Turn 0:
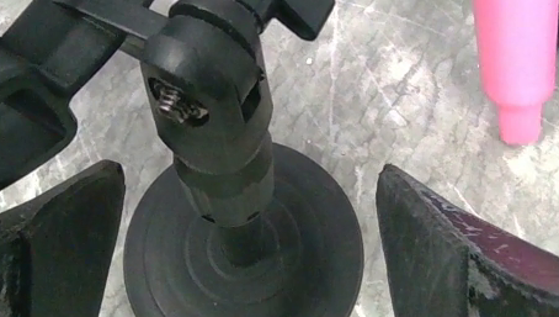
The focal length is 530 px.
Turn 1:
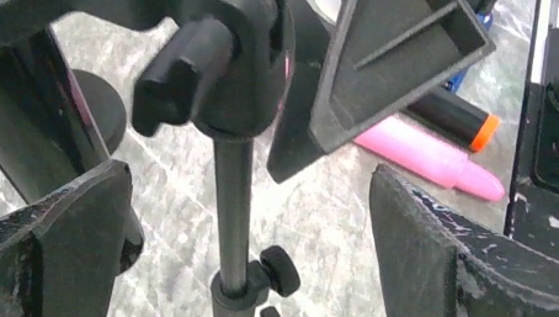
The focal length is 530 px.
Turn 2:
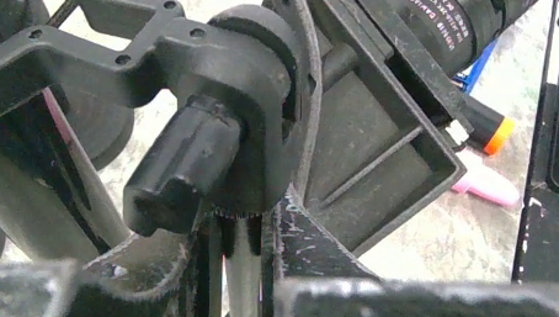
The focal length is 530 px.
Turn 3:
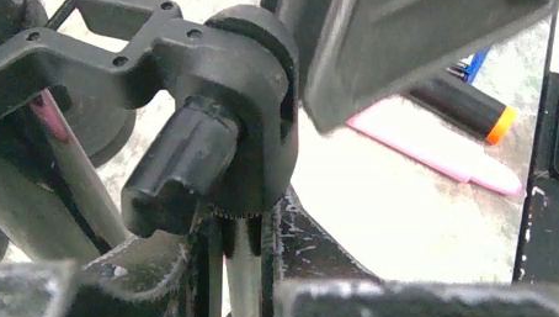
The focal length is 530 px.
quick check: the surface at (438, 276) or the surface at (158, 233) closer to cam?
Closer: the surface at (158, 233)
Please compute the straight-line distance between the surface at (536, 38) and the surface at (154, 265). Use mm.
approx 530 millimeters
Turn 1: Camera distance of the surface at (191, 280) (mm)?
Roughly 382 millimeters.
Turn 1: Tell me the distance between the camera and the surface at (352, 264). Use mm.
Approximately 397 millimeters.
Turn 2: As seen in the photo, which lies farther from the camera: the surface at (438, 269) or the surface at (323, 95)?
The farther one is the surface at (438, 269).
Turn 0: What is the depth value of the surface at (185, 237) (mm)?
That's 242 millimeters.
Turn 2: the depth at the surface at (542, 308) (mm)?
36 millimeters or so.
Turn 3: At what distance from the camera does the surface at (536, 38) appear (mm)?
About 515 millimeters.
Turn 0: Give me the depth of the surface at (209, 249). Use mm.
Looks like 239 millimeters.
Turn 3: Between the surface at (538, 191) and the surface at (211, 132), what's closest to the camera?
Going with the surface at (211, 132).
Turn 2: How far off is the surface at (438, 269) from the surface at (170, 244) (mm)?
It's about 340 millimeters.
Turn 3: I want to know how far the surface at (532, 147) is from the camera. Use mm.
452 millimeters or so.
